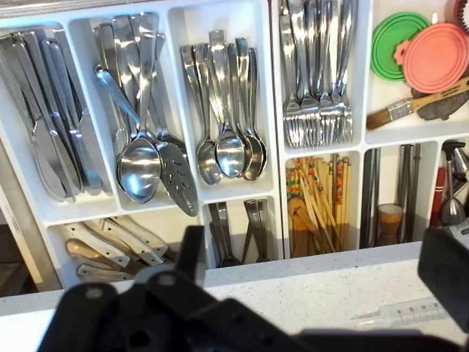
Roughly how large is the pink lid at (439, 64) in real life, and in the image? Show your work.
Real span ≈ 8.9 cm
Edge pixels: (420, 32), (452, 84)
Span in the image = √((452 - 420)² + (84 - 32)²) = 61 px
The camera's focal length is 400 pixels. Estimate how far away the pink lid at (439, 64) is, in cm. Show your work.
Depth = focal length · real span / span in the image = 400 · 8.9 / 61 = 58.4 cm
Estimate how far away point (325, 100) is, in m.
0.57
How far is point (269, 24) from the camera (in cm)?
50.7
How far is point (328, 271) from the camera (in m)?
0.53
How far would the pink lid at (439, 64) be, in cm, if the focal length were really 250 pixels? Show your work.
Depth = focal length · real span / span in the image = 250 · 8.9 / 61 = 36.5 cm
